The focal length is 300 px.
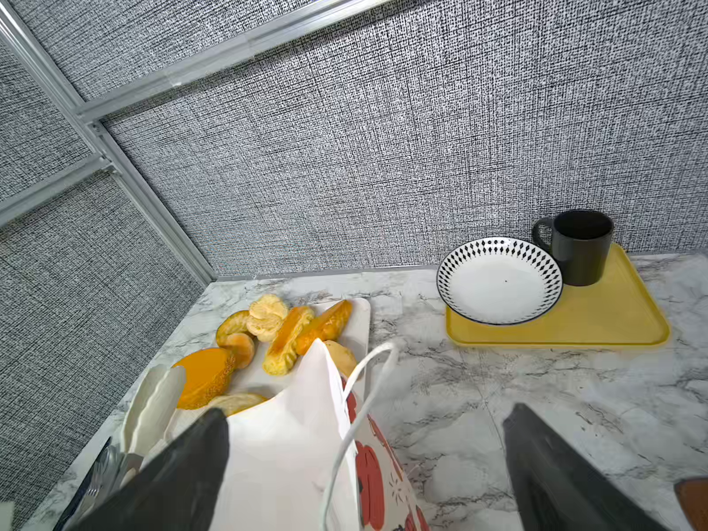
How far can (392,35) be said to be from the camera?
43.3cm

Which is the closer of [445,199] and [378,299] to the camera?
[445,199]

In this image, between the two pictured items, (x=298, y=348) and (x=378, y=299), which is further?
(x=378, y=299)

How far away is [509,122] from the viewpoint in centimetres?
46.9

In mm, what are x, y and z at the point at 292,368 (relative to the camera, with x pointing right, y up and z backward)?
(-119, -185, -585)

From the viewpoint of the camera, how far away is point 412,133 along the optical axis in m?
0.52

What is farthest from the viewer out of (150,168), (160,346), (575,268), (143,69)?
(160,346)

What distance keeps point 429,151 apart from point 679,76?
34.3 centimetres

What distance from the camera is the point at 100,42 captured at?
22.12 inches

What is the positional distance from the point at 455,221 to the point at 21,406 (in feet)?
2.93

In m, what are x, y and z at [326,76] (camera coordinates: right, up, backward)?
(-0.045, 0.297, -0.494)

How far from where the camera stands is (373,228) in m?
0.67

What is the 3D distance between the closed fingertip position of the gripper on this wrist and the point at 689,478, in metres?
0.45

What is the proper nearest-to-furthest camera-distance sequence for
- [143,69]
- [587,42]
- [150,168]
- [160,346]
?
[587,42] → [143,69] → [150,168] → [160,346]

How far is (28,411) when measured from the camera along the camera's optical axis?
589mm

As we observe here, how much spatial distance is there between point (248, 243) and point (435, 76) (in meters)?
0.58

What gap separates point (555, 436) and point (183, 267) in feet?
3.12

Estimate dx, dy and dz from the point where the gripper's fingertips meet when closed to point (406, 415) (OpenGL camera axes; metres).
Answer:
(0.078, -0.169, -0.370)

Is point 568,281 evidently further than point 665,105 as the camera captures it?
Yes

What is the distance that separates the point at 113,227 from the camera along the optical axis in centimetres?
71.5

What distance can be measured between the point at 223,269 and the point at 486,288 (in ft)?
2.38

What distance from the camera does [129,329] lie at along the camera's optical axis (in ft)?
2.43

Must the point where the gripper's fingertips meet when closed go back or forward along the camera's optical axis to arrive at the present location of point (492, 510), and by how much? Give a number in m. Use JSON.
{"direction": "forward", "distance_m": 0.256}

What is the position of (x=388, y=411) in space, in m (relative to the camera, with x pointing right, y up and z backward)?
(0.056, -0.217, -0.481)

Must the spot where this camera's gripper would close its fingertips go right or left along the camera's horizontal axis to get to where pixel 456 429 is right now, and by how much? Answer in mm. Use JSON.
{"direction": "right", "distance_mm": 144}

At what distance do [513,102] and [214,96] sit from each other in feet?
1.75

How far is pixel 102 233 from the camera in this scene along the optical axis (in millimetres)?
696
